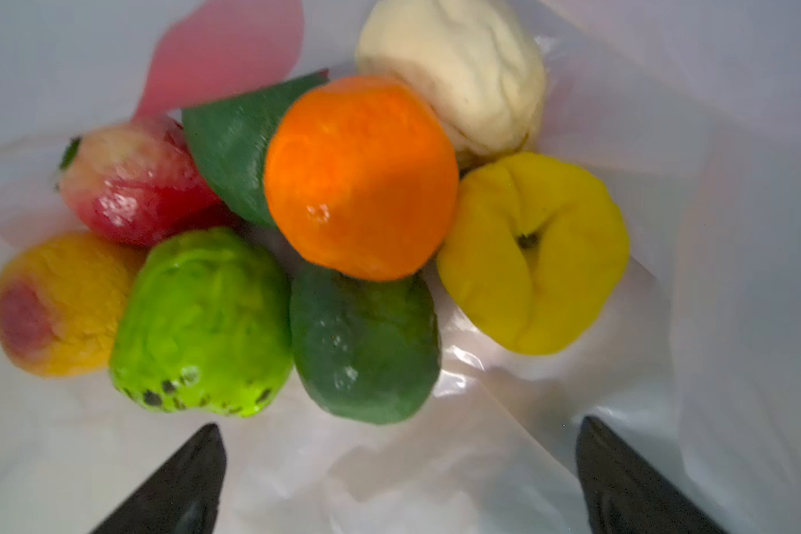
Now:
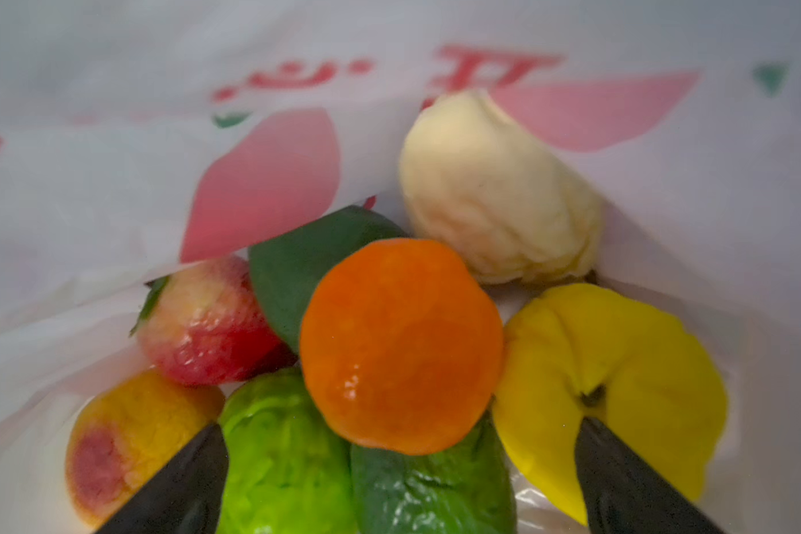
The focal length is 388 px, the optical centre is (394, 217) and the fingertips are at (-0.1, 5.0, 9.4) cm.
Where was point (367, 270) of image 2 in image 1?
[338, 101]
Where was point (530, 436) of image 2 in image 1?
[472, 267]
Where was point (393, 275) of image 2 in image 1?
[365, 105]
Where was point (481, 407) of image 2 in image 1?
[431, 238]
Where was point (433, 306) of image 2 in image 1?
[403, 135]
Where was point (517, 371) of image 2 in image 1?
[468, 216]
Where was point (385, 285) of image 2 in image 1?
[356, 113]
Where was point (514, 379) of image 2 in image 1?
[464, 222]
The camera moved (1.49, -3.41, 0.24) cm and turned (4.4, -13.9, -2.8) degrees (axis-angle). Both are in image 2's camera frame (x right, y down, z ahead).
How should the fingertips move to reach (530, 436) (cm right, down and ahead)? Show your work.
Same point in image 1: (472, 267)
Lens distortion: small, but non-square pixels can throw off triangulation
Estimated depth ≈ 11.1 cm
Right of the camera ≈ 3.9 cm
Down from the camera ≈ 5.9 cm
Offset = (right, down, depth) − fingertips = (3.9, 5.9, 11.1) − (-0.1, 5.0, 9.4) = (4.0, 0.9, 1.7) cm
Between the fingers? maybe
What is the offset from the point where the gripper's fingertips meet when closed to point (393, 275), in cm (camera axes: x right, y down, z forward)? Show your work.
Same point in image 1: (365, 105)
Lens distortion: small, but non-square pixels can throw off triangulation
Estimated depth ≈ 10.7 cm
Right of the camera = (x − centre x) × depth ÷ focal length = (393 − 394) × 10.7 ÷ 388 = 0.0 cm
Down from the camera = (y − centre y) × depth ÷ focal length = (275 − 217) × 10.7 ÷ 388 = 1.6 cm
Offset = (right, down, depth) − fingertips = (0.0, 1.6, 10.7) − (-0.1, 5.0, 9.4) = (0.1, -3.4, 1.3) cm
Between the fingers? no
